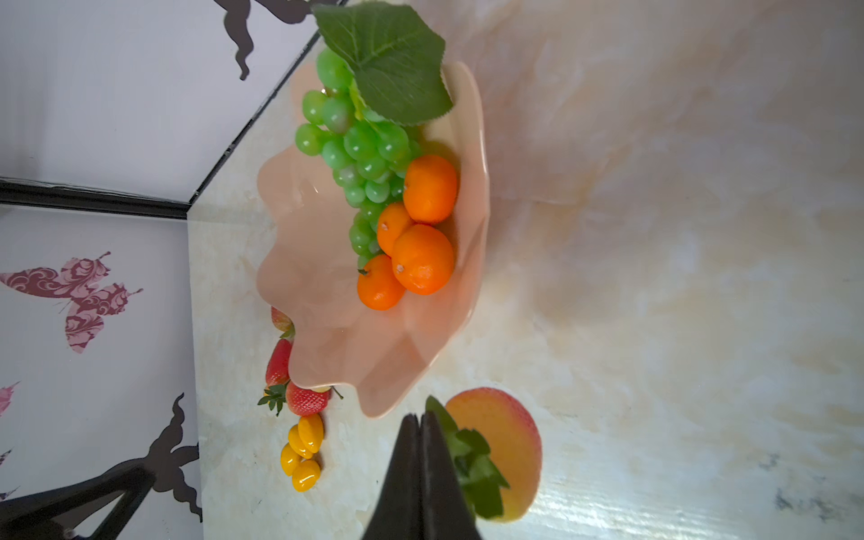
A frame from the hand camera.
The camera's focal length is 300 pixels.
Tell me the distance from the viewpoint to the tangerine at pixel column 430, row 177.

Close to 7 inches.

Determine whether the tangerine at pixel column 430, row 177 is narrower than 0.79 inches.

no

